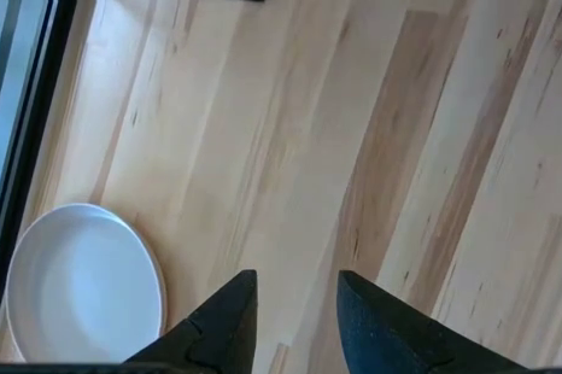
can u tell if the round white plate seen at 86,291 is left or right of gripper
The answer is left.
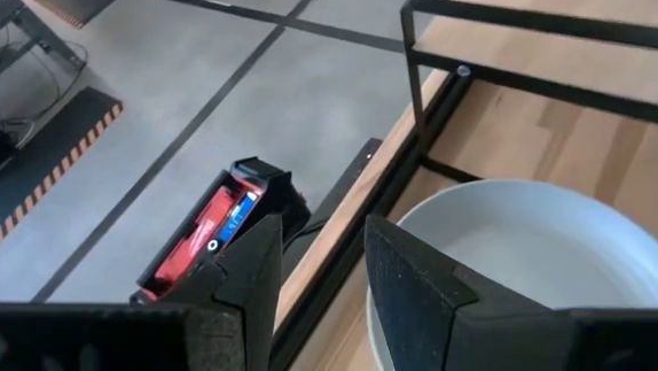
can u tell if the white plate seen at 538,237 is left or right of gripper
The answer is right.
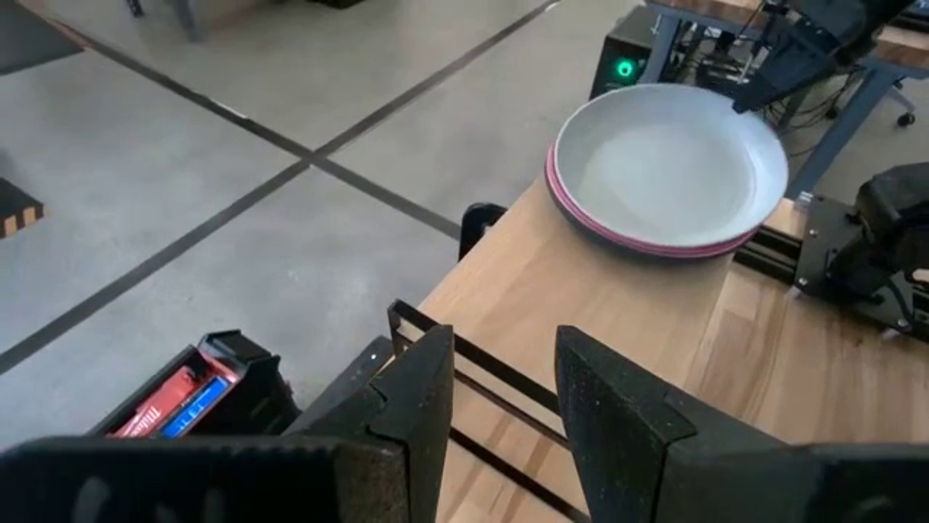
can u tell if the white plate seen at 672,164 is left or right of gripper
The answer is right.
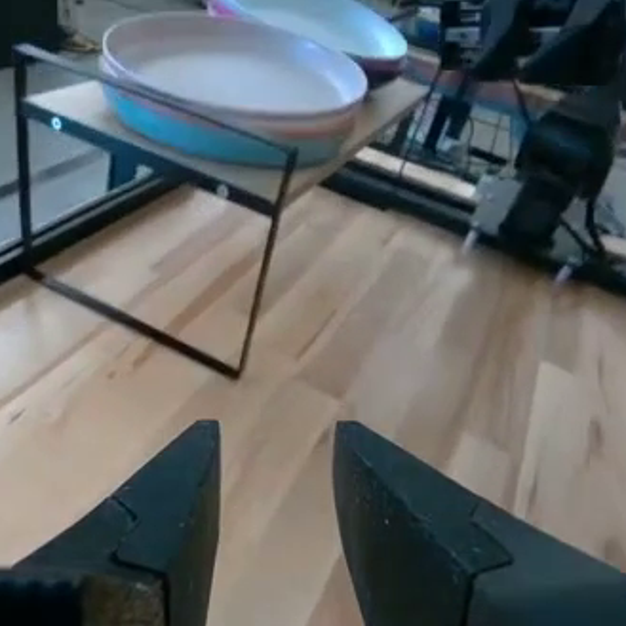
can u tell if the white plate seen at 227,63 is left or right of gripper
The answer is left.
